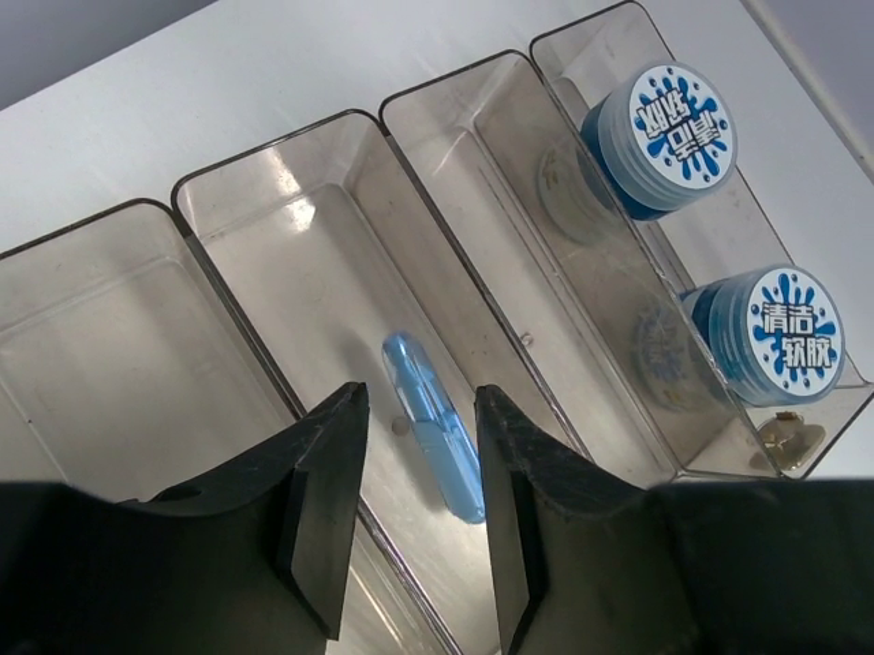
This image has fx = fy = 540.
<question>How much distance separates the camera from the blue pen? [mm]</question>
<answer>225mm</answer>
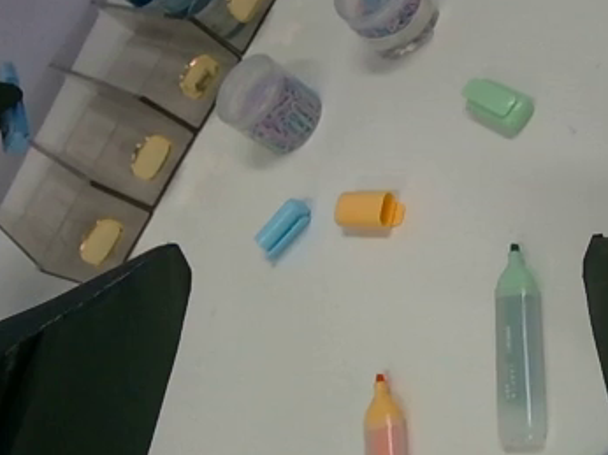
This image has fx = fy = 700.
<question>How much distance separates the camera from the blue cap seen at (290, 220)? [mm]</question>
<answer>477mm</answer>
